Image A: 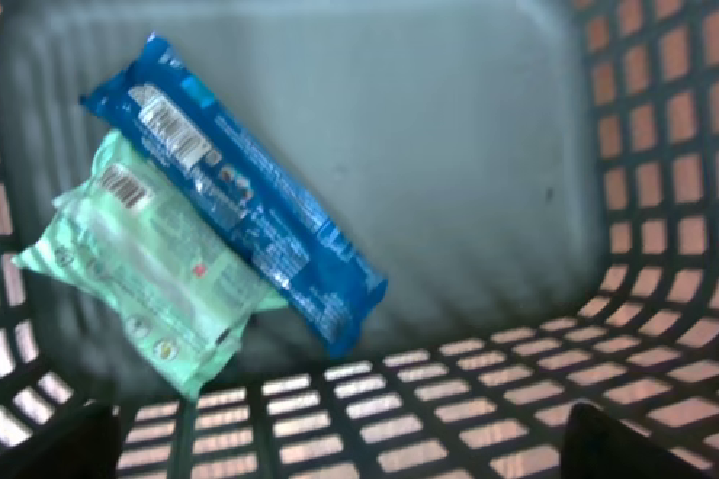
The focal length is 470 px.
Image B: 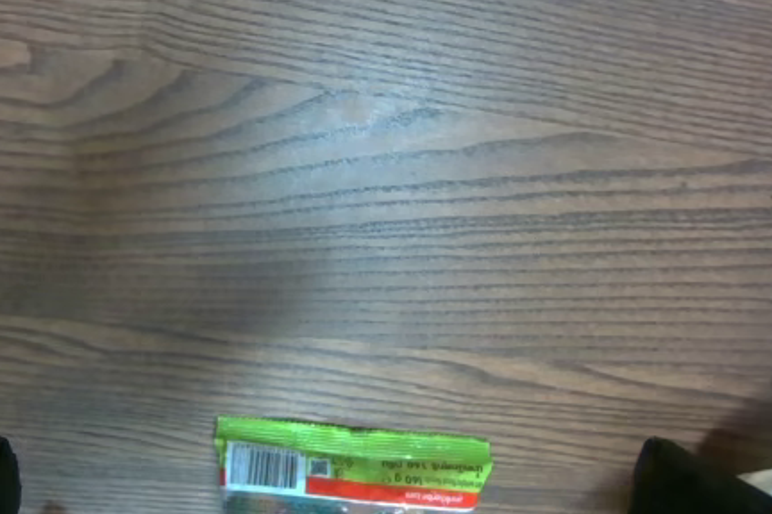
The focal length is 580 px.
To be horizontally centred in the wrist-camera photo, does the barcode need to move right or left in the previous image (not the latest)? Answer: Right.
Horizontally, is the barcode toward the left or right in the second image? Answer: Left.
